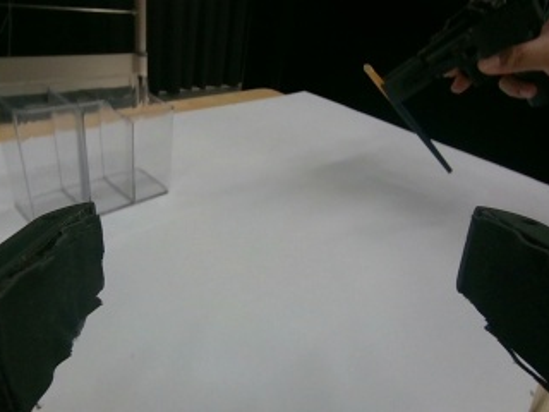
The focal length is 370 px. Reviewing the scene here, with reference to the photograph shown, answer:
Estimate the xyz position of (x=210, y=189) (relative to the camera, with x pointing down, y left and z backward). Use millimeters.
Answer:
(-17, 68, -385)

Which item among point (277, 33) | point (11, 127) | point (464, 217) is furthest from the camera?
point (277, 33)

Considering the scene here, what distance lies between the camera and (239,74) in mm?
2835

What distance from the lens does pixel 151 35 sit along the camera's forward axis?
7.171 feet

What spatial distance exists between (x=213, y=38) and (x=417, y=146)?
2.254 metres

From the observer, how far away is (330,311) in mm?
274

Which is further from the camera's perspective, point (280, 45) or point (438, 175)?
point (280, 45)

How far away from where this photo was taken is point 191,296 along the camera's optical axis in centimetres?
26.0

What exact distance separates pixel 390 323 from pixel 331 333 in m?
0.049

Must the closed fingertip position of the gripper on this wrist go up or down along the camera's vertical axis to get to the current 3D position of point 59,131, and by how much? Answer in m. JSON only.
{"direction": "up", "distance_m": 0.061}

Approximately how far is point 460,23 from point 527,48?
0.060 metres

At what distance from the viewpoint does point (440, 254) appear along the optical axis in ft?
1.189

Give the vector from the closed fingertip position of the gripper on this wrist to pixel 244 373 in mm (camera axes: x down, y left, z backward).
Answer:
(91, 19, -105)

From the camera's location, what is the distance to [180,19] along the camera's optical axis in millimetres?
2269

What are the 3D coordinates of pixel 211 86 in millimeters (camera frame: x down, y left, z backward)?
(-876, 464, -2712)

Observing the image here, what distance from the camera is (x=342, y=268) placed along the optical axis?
0.318 metres

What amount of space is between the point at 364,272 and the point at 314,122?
1.180 ft

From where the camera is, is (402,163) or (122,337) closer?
(122,337)

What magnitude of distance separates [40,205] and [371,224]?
30.1 centimetres

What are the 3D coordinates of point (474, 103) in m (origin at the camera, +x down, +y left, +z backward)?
(-0.277, -0.539, -1.049)

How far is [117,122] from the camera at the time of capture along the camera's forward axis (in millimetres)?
285

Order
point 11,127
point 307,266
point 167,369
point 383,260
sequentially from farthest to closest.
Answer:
point 383,260 → point 307,266 → point 11,127 → point 167,369

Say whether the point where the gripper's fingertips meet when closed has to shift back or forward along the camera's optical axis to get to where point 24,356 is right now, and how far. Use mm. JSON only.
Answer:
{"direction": "back", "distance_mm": 54}

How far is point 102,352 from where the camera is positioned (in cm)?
21.0

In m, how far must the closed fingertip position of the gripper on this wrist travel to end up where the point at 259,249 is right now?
0.208

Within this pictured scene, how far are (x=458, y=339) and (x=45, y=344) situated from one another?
0.927ft

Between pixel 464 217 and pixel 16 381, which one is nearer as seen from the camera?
pixel 16 381
